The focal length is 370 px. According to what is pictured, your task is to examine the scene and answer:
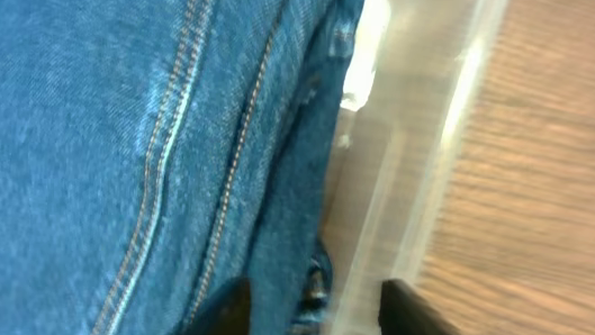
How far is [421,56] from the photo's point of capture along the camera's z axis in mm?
236

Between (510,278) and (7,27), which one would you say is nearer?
(7,27)

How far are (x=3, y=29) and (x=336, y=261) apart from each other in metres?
0.225

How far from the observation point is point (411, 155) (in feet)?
0.807

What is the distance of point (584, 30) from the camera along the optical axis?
226mm

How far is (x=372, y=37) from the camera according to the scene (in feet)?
0.768

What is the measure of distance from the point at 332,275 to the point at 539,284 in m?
0.149

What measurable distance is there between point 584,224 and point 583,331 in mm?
81

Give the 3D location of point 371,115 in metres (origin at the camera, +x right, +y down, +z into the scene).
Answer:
(0.050, -0.035, 0.244)

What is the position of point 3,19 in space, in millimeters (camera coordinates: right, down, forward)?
(-129, -65, 165)

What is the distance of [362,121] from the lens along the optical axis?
0.245 metres

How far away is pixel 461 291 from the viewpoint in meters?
0.258

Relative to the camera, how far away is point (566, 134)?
0.236 metres

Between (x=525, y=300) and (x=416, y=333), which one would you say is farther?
(x=525, y=300)

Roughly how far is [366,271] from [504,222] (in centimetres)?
10.3

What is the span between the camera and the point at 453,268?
255 mm

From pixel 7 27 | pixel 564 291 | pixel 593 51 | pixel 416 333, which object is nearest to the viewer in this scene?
pixel 416 333

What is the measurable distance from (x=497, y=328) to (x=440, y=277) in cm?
5.9

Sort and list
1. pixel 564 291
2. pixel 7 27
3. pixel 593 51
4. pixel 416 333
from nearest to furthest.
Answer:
pixel 416 333, pixel 7 27, pixel 593 51, pixel 564 291

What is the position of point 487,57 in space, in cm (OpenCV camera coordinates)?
(12.5, -7.2, 23.3)

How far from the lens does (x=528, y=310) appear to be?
0.839 feet

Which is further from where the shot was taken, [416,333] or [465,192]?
[465,192]

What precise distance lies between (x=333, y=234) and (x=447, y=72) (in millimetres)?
134
